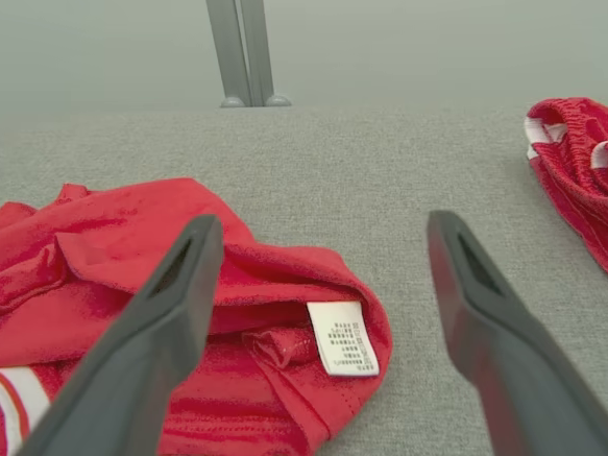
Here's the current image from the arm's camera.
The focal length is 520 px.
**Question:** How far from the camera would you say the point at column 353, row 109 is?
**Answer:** 44.7 centimeters

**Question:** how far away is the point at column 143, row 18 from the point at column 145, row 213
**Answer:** 52.0 centimeters

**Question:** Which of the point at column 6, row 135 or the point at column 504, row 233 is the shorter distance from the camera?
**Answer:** the point at column 504, row 233

